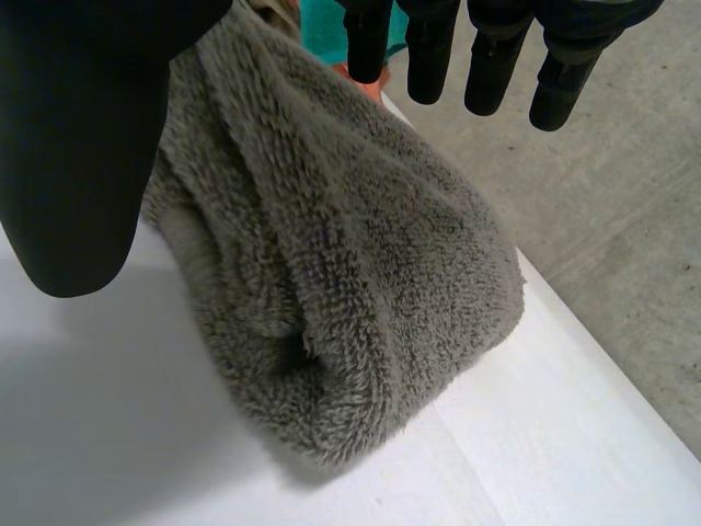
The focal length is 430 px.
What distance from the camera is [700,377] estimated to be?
1.828 feet

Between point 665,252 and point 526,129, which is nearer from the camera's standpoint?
point 665,252

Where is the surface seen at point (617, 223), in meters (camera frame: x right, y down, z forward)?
(0.398, -0.054, 0.631)

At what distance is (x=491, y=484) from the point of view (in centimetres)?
18.9

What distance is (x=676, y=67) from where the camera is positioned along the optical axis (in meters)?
0.60

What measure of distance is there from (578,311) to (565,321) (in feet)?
0.38

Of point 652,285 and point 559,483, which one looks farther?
point 652,285

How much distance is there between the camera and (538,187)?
2.310 feet

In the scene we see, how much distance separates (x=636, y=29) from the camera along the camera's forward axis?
637 mm

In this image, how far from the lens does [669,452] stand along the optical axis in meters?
0.46

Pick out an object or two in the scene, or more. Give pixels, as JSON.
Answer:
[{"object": "towel", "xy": [351, 275]}]

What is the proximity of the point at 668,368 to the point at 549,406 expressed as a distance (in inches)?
16.22

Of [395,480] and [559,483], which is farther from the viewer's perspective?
[559,483]

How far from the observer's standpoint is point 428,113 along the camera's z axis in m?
0.84

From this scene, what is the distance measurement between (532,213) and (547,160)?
0.289ft

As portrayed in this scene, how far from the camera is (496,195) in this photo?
745mm

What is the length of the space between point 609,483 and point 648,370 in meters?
0.40

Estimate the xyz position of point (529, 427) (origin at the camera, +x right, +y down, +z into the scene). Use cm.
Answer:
(10.7, 9.9, 25.1)
